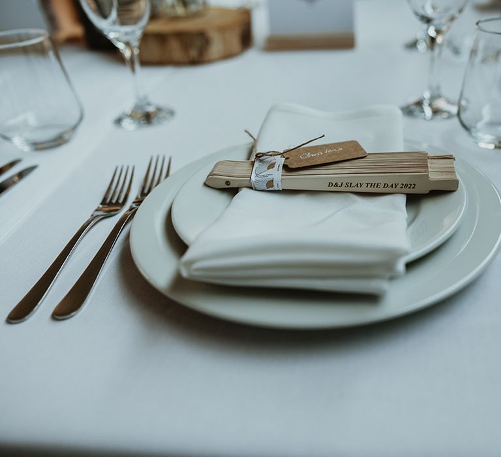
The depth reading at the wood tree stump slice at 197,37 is 123 centimetres.
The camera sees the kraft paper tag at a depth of 68 centimetres.
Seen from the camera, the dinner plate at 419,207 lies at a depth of 64 centimetres.
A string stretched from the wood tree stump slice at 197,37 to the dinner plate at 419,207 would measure 70 centimetres.
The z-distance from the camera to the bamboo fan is 65 centimetres.
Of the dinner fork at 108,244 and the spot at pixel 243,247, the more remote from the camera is the dinner fork at 108,244.
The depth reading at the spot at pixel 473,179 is 68 centimetres.
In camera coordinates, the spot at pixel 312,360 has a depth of 55 centimetres.
